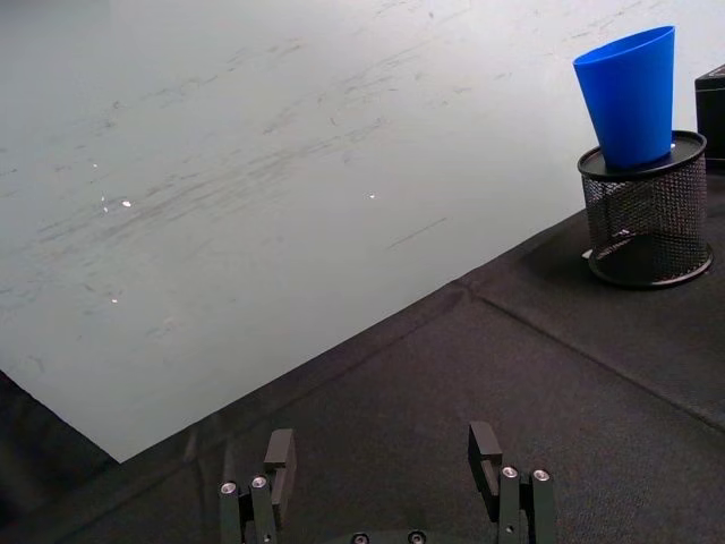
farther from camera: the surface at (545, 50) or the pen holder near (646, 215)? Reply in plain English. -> Measured from the camera, the farther of the surface at (545, 50) and the pen holder near (646, 215) is the surface at (545, 50).
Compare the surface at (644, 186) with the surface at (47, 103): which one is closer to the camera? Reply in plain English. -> Of the surface at (644, 186) and the surface at (47, 103), the shallower in depth is the surface at (644, 186).
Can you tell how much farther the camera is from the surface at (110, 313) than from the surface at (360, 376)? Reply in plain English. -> The front-to-back separation from the surface at (360, 376) back to the surface at (110, 313) is 24.7 centimeters.
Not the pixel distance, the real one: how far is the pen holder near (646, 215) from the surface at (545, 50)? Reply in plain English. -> The estimated distance from the surface at (545, 50) to the pen holder near (646, 215) is 50.4 centimeters.
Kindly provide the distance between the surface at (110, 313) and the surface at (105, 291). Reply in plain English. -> The distance separating the surface at (110, 313) and the surface at (105, 291) is roughly 3.3 centimeters.
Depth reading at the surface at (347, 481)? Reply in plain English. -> Seen from the camera, the surface at (347, 481) lies at a depth of 29.5 centimeters.
